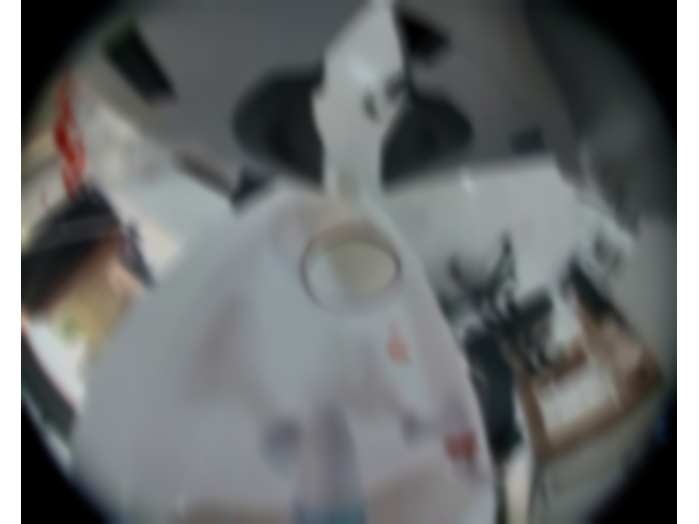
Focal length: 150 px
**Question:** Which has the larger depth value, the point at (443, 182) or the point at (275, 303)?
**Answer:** point at (443, 182)

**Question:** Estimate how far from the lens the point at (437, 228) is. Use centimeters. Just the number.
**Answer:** 68.0

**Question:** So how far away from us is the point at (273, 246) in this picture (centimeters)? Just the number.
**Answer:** 12.3

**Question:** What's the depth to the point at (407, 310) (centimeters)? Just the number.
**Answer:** 20.9

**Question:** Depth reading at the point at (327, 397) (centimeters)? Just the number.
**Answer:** 7.6

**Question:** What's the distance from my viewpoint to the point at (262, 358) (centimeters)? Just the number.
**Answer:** 6.7

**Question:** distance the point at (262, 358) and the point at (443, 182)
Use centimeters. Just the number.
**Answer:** 78.1

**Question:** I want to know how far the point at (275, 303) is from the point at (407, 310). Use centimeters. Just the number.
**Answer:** 18.1

